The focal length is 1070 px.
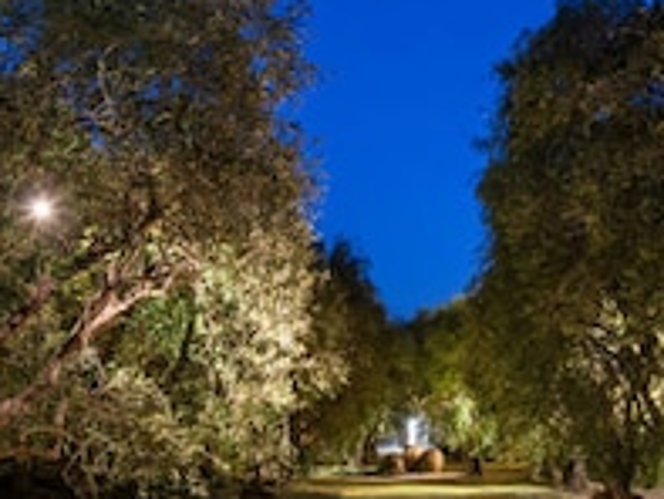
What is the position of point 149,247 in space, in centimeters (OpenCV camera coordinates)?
(-218, 1, 1337)

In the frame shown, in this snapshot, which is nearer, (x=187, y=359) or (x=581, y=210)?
(x=581, y=210)

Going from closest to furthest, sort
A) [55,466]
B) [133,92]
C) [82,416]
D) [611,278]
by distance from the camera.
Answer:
[133,92], [82,416], [611,278], [55,466]

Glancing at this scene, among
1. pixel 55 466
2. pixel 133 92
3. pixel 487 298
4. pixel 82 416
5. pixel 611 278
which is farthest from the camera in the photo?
pixel 487 298

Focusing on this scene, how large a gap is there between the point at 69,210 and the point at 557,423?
2142 cm

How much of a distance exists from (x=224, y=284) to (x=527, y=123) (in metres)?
6.16

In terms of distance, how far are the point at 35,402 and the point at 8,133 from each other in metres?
3.78

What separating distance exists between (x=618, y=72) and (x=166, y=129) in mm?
6223

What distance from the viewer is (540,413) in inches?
1122

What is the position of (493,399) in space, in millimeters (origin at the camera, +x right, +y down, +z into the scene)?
(4858, 4487, 31240)

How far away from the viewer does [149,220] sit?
12.4m

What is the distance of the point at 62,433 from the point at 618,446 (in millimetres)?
20911

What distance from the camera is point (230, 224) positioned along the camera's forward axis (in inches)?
505

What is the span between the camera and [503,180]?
17.9 m

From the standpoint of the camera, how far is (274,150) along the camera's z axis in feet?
42.9

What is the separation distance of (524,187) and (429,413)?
47.6 m

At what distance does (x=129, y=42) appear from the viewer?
1111 cm

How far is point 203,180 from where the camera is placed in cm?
1235

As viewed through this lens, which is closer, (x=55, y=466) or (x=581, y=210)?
(x=581, y=210)

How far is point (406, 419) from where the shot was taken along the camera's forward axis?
76.2 meters

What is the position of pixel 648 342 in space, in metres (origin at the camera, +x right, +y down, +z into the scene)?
(6.61, 1.93, 21.64)

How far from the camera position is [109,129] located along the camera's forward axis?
37.8 feet

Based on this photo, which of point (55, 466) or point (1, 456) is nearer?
point (1, 456)
